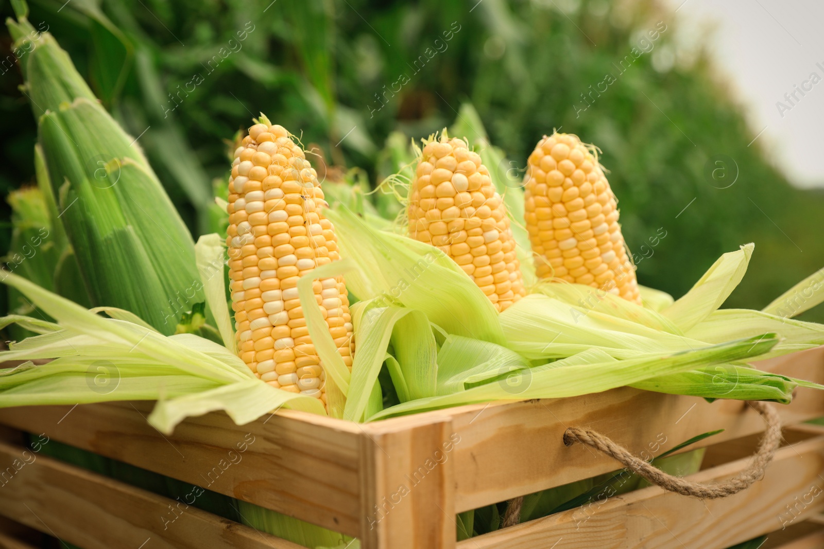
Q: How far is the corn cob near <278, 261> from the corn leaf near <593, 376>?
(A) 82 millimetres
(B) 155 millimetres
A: B
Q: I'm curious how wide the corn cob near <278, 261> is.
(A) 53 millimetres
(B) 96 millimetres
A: A
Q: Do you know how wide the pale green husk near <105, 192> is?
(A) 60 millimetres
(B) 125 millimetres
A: A
